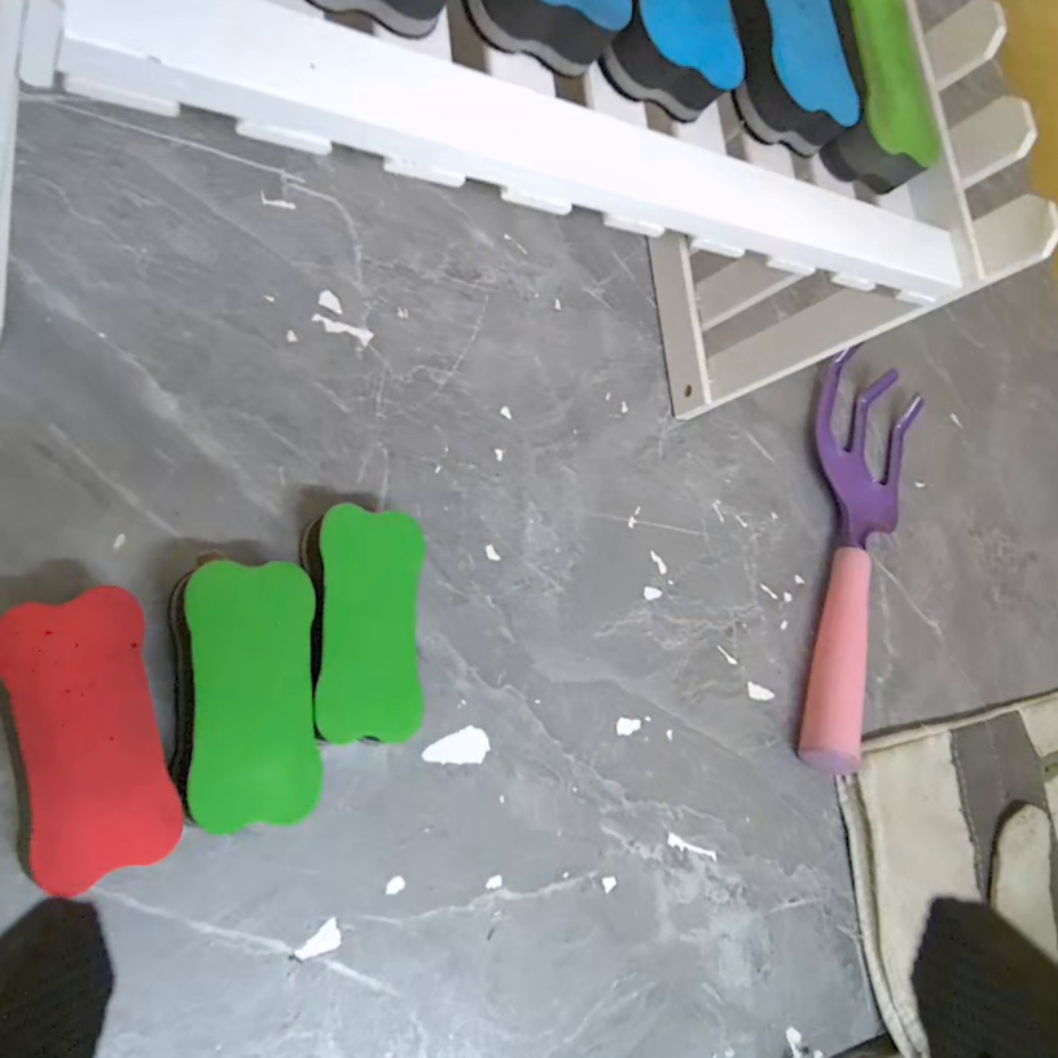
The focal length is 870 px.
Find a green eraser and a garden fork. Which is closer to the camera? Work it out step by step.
Green eraser: at (367, 705), depth ~ 27.4 cm
Garden fork: at (868, 500), depth ~ 45.6 cm
Depths: 27.4 < 45.6
Closer to the camera: green eraser
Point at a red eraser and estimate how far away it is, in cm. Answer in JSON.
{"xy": [65, 652], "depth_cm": 23.2}
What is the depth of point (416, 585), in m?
0.293
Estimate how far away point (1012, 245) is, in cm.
28.6
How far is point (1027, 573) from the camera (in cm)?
54.3
